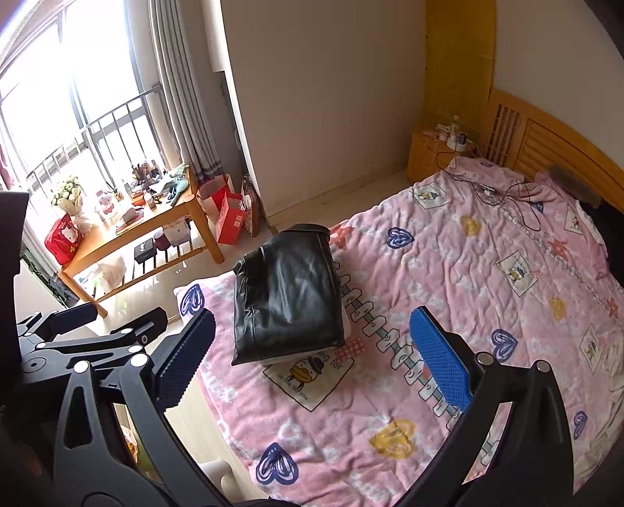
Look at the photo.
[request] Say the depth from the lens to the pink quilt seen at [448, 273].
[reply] about 74.2 cm
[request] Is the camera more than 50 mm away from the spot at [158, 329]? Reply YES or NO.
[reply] YES
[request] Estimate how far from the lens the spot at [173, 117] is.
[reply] about 127.5 cm
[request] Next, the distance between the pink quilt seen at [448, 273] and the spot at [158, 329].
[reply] about 84.4 cm
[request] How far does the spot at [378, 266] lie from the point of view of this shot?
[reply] about 79.4 cm
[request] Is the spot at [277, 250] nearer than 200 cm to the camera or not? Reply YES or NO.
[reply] YES
